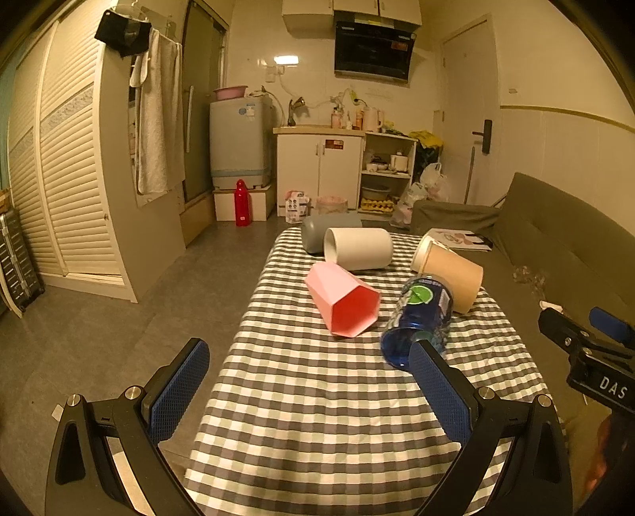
For a 1 in opening, is the white cup narrow enough?
Answer: nope
what length is the white cup
Answer: roughly 4.5 in
I need to know which of the white cup and the checked desk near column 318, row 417 is farther from the camera.
Answer: the white cup
